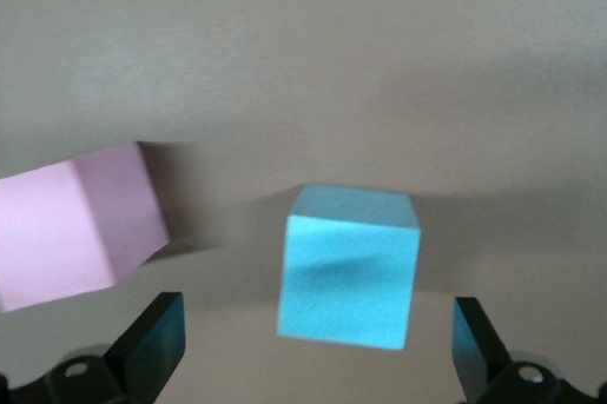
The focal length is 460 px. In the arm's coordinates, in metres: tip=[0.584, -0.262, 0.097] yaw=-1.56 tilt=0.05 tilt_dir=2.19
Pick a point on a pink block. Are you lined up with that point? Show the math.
Pink block: pixel (67, 224)
Spot straight below the gripper: (329, 272)
Gap right in the image ≈ -0.122 m
Gap up in the image ≈ 0.022 m
Image right, in the arm's axes = (cos(yaw), sin(yaw)) = (cos(-1.56), sin(-1.56)) = (0.011, -1.000)
Image up, in the arm's axes = (-sin(yaw), cos(yaw)) = (1.000, 0.011)
Move = gap right · image right + gap up · image up = -0.122 · (0.011, -1.000) + 0.022 · (1.000, 0.011) = (0.021, 0.122) m
New position = tip + move = (0.584, -0.262) + (0.021, 0.122) = (0.605, -0.140) m
Length of the move = √(0.021² + 0.122²) = 0.124 m
Lined up (within 0.02 m)? 0.124 ≥ 0.02, so no
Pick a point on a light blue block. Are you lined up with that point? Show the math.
Light blue block: pixel (350, 266)
Spot straight below the gripper: (329, 272)
Gap right in the image ≈ 0.010 m
Gap up in the image ≈ 0.003 m
Image right, in the arm's axes = (cos(yaw), sin(yaw)) = (cos(-1.56), sin(-1.56)) = (0.011, -1.000)
Image up, in the arm's axes = (-sin(yaw), cos(yaw)) = (1.000, 0.011)
Move = gap right · image right + gap up · image up = 0.010 · (0.011, -1.000) + 0.003 · (1.000, 0.011) = (0.003, -0.010) m
New position = tip + move = (0.584, -0.262) + (0.003, -0.010) = (0.587, -0.272) m
Length of the move = √(0.003² + (-0.010)²) = 0.010 m
Lined up (within 0.02 m)? 0.010 < 0.02, so yes
